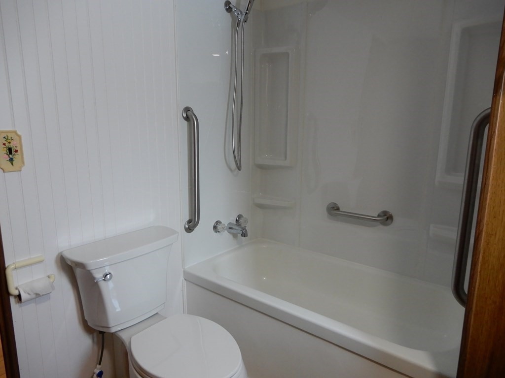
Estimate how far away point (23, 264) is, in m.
1.31
